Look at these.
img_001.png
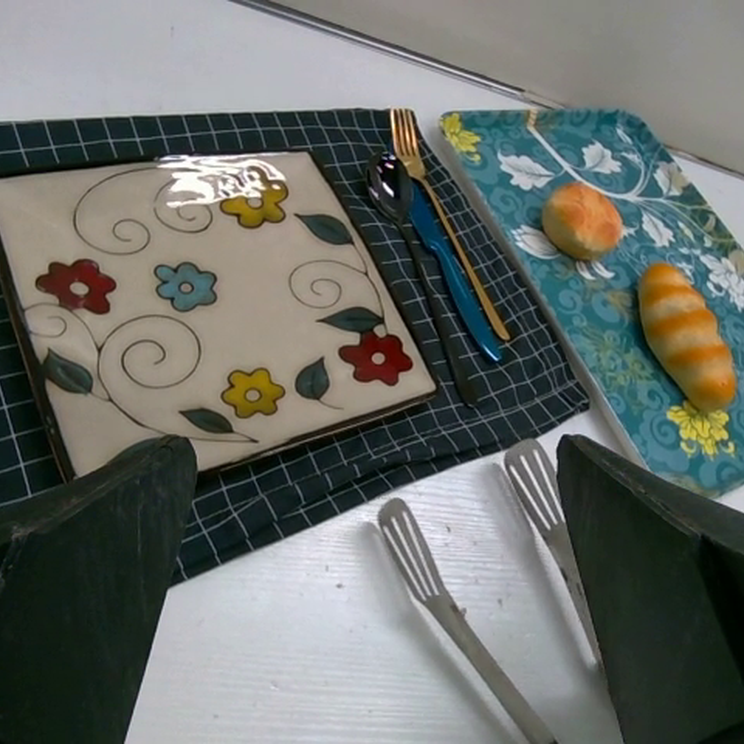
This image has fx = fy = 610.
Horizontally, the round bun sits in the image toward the right.
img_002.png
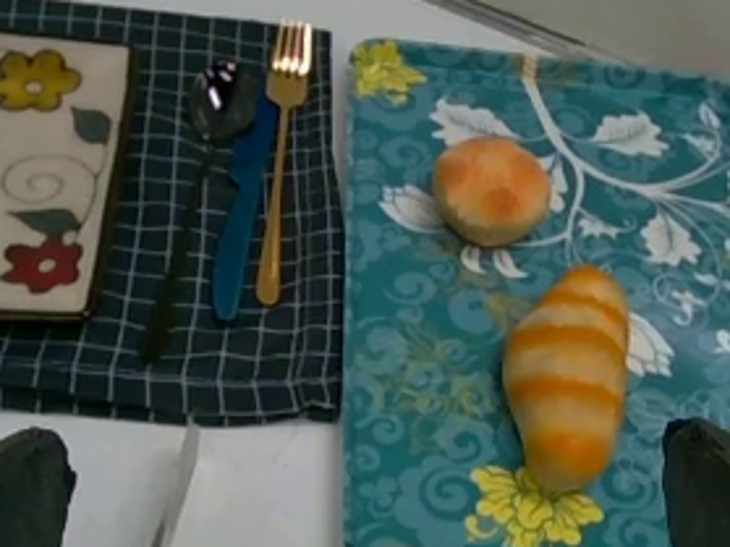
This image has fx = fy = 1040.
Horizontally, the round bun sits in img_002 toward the right.
